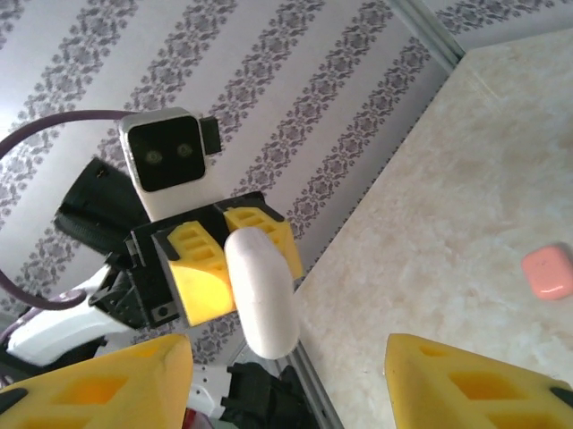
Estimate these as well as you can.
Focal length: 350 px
**Question:** Which way must you shift to be aligned with the pink case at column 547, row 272: left or right?
**Answer:** right

**Question:** Tell me whether the jaws would still fall short of the pink case once pushed 21 inches along their axis. (Y/N)
**Answer:** N

